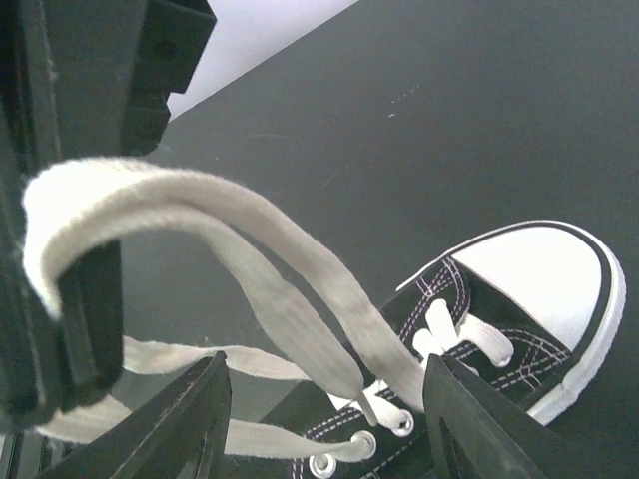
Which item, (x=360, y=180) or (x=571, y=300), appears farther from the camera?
(x=360, y=180)

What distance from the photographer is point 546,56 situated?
32.0 centimetres

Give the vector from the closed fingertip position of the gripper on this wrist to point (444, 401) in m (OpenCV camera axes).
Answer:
(0.024, 0.000, -0.015)

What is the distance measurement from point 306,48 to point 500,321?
47.2 cm

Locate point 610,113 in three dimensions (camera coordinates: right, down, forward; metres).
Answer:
(0.199, -0.086, 0.260)

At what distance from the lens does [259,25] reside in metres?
0.585

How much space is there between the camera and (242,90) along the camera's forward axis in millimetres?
524

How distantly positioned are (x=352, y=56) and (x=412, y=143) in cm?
19.4

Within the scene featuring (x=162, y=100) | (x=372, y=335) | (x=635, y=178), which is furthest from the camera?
(x=635, y=178)

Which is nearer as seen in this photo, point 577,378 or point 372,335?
point 372,335

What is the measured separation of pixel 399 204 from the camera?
0.287 m

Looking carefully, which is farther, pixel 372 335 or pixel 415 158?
pixel 415 158

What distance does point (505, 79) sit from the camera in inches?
12.73

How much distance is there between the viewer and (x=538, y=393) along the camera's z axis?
0.507 ft

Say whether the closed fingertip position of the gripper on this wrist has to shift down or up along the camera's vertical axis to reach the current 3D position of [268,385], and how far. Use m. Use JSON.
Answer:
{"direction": "down", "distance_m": 0.056}

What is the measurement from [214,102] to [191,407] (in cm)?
53.4

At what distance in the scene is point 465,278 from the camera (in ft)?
0.618

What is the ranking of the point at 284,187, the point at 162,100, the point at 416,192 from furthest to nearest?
the point at 284,187 > the point at 416,192 > the point at 162,100

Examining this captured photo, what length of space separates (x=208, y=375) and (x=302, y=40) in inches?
22.02

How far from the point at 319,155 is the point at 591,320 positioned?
0.259 metres

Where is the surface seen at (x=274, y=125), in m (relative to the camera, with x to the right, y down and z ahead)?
(-0.046, -0.128, 0.433)

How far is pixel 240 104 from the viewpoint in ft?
1.643

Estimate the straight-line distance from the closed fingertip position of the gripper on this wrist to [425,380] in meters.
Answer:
0.025

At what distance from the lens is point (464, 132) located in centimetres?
30.5

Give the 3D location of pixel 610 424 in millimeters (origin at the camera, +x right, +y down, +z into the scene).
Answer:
(126, 78, 164)

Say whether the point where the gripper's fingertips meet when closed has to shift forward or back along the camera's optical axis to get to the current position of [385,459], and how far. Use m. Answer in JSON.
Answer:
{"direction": "forward", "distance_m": 0.052}
